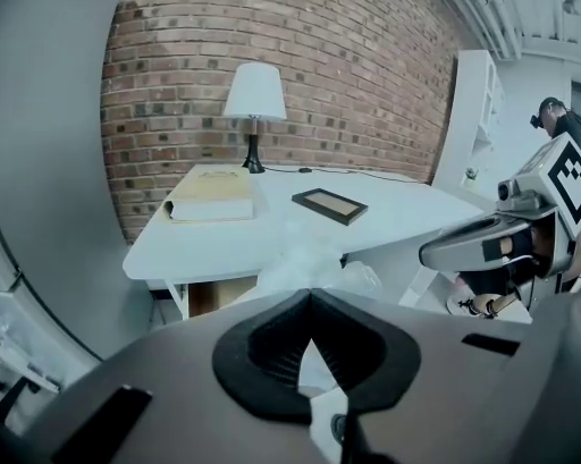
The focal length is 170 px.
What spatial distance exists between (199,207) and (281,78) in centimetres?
66.0

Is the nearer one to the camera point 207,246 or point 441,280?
point 207,246

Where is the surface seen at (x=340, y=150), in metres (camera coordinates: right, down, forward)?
(0.267, -0.434, 0.821)

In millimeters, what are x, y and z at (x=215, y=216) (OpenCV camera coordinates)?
(-133, -26, 291)

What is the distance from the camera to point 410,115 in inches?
32.40

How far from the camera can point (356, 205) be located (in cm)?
38.4

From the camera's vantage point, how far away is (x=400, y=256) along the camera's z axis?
2.393 feet

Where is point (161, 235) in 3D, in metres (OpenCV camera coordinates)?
(-0.203, 0.010, 0.240)

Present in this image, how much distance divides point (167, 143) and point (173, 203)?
0.511 metres

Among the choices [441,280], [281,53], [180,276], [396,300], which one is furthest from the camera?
[441,280]

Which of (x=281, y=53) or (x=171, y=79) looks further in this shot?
(x=281, y=53)

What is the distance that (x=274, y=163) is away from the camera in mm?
753

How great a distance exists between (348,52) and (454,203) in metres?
0.882

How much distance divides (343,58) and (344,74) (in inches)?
3.20

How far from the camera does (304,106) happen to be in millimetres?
642

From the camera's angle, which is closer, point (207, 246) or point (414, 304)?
point (207, 246)

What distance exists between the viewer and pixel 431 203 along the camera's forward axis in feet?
1.712

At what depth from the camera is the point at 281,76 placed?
542mm

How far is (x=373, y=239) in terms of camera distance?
0.293 meters

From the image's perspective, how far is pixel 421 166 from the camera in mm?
1121

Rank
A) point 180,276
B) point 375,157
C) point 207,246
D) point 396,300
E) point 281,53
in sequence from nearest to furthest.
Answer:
point 180,276, point 207,246, point 281,53, point 396,300, point 375,157

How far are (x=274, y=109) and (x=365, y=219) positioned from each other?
42.5 centimetres

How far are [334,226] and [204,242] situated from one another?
0.224 metres
